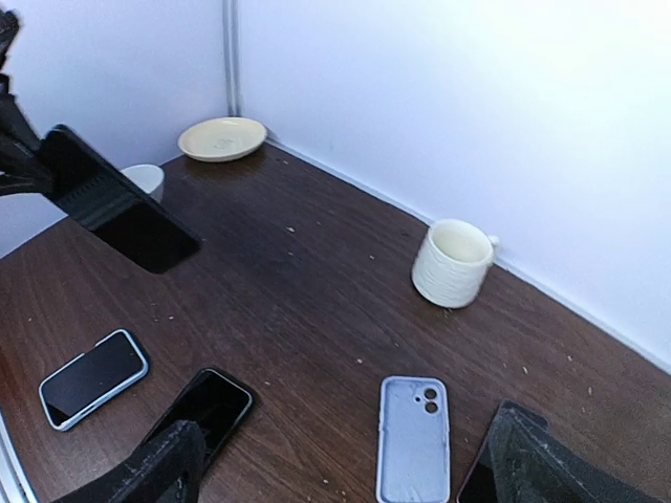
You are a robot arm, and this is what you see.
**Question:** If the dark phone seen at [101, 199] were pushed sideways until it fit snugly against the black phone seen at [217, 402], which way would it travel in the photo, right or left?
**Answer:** Right.

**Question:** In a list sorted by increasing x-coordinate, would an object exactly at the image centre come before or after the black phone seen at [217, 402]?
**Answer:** After.

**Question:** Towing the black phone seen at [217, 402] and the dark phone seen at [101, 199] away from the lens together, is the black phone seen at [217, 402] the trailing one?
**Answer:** No.

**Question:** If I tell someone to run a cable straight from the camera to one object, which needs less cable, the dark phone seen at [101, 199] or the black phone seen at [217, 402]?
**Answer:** The dark phone.

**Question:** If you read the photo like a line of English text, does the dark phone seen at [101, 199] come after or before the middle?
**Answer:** Before.

